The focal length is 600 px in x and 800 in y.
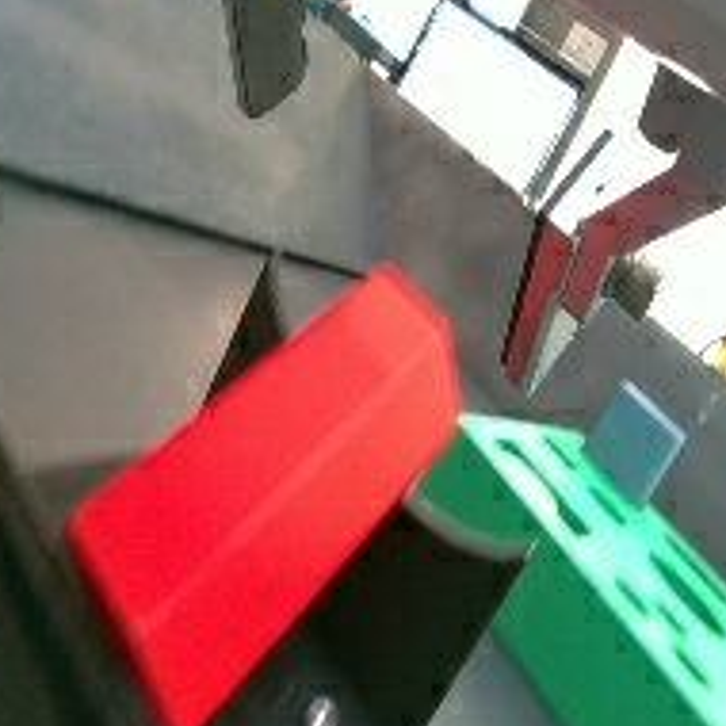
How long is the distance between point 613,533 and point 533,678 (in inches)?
3.91

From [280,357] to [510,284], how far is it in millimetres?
499

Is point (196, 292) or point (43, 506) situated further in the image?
point (196, 292)

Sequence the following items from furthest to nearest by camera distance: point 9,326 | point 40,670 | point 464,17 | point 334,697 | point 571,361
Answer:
point 464,17
point 571,361
point 9,326
point 334,697
point 40,670

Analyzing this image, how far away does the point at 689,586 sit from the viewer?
38.4 centimetres

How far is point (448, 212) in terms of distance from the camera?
65.6 cm

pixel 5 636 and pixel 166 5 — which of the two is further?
pixel 166 5

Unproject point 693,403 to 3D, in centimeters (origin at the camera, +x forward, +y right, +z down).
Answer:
(54.7, 30.3, 2.7)

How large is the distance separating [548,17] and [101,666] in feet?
12.300

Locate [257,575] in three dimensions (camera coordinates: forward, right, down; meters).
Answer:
(0.137, -0.024, 0.036)

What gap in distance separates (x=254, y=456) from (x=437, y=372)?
58 mm

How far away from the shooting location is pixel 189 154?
42.5 cm

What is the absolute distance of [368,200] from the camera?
2.217 ft

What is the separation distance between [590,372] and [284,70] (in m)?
0.493

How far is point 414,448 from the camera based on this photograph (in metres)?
0.170

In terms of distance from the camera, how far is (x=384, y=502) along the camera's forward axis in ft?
0.539

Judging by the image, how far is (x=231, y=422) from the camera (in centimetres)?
14.6

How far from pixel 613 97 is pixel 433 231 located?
2.567 meters

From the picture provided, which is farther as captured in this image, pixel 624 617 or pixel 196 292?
pixel 196 292

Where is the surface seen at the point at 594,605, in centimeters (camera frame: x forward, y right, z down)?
(27.8, 10.6, 8.3)

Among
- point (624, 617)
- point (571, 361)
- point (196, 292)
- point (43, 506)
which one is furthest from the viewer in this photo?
point (571, 361)

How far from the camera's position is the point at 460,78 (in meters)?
2.365

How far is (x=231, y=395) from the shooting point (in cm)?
15.0
